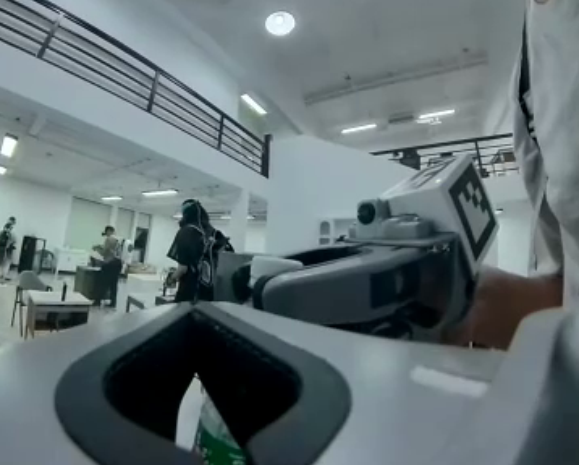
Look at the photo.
Question: In this picture, how far from the camera is pixel (89, 38)?
1) 50.6 ft
2) 23.8 ft
3) 5.3 ft
4) 11.2 ft
Answer: 3

Question: quick q: pixel (18, 264) farther from cam than pixel (152, 107)?
1) Yes
2) No
Answer: 1

Question: Check whether the distance from the camera to pixel (76, 67) is below 3.1 ft.
1) No
2) Yes
Answer: 1

Question: Between pixel (75, 88) and pixel (393, 12), how far is it?
1) 54.1 ft
2) 38.1 ft
3) 26.9 ft
4) 18.9 ft
Answer: 4

Question: Estimate the distance that separates pixel (89, 38) and pixel (18, 264).
1) 6.4 ft
2) 18.9 ft
3) 32.4 ft
4) 11.0 ft
Answer: 2

Question: Please report the distance between the lens and pixel (47, 130).
1) 3.2 ft
2) 12.4 ft
3) 24.3 ft
4) 6.3 ft
Answer: 4

Question: What's the depth to pixel (393, 12)?
1) 8.8 ft
2) 12.7 ft
3) 18.3 ft
Answer: 2

Question: How far into the scene is pixel (75, 88), counting from the camera?
1) 9.4 ft
2) 4.8 ft
Answer: 2

